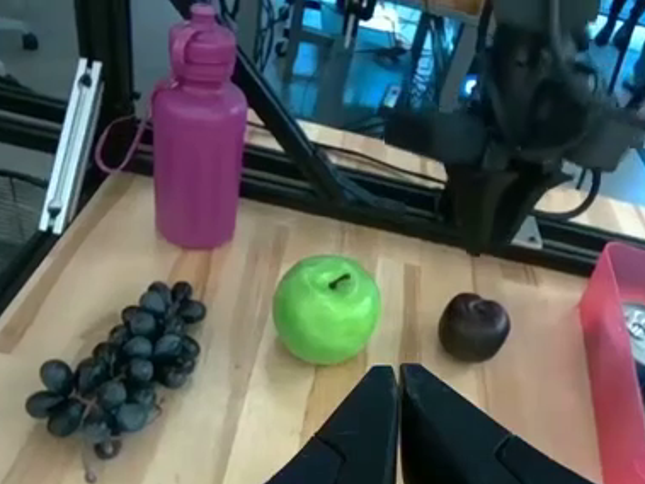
Operator: I need the width of the green apple near x=329, y=293.
Robot: Close to 7.8 cm.
Operator: Looking at this photo, what's the depth of the green apple near x=329, y=293?
Robot: Depth: 39.5 cm.
